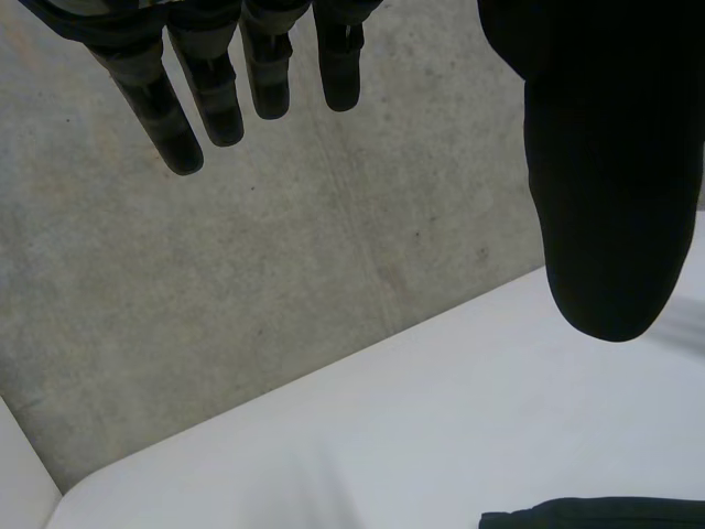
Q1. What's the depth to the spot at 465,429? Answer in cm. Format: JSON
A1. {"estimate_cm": 47.3}

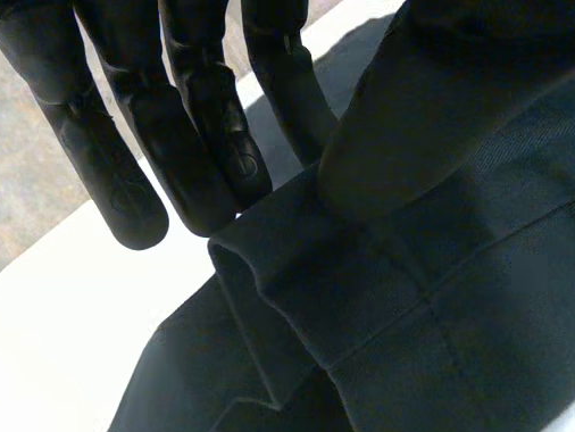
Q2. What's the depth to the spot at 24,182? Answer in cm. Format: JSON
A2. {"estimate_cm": 66.5}

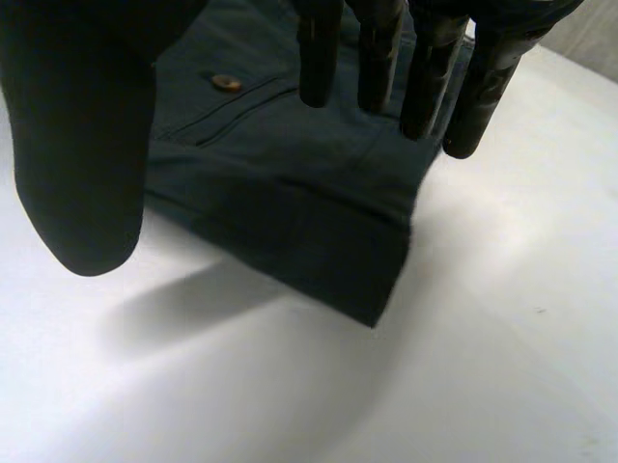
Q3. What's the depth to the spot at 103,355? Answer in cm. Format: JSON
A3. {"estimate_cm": 12.9}

